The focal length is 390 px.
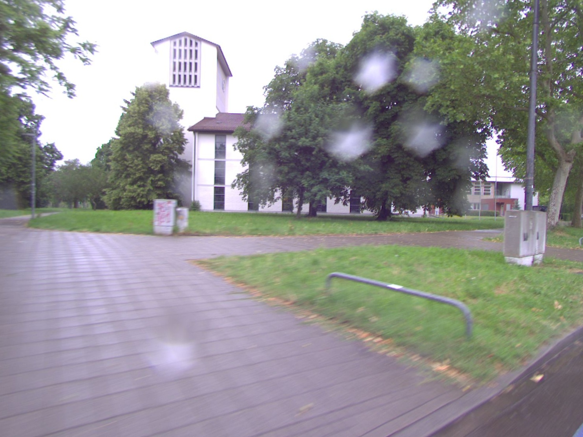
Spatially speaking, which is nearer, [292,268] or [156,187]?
[292,268]

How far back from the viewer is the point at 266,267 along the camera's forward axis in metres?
6.96

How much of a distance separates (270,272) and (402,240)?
7.40 meters

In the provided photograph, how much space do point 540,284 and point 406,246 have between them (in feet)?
12.6

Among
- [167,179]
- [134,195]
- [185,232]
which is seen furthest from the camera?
[167,179]

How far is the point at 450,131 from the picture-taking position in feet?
81.3

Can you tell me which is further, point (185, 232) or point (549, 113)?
point (549, 113)

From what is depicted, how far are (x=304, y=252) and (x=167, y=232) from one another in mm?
5658

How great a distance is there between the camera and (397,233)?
15.7 metres

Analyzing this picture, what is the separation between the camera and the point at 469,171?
25381 millimetres

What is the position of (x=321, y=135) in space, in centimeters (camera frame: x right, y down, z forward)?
(158, -422, 2043)

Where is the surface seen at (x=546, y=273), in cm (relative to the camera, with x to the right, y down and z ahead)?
(550, 113, 834)

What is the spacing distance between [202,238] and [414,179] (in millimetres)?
17080

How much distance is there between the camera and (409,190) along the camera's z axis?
24.5 metres

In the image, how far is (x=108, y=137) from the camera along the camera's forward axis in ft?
219

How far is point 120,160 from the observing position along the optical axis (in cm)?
4604

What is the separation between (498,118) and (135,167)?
38184 millimetres

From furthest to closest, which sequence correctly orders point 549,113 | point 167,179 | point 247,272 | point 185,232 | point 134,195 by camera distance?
1. point 167,179
2. point 134,195
3. point 549,113
4. point 185,232
5. point 247,272

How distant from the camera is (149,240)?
1044 centimetres

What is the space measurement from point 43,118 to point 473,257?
63.6 metres

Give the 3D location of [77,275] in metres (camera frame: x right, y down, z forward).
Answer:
(-3.23, 0.84, 5.95)

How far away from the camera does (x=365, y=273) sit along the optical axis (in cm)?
681

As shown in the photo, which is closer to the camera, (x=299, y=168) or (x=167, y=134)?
(x=299, y=168)
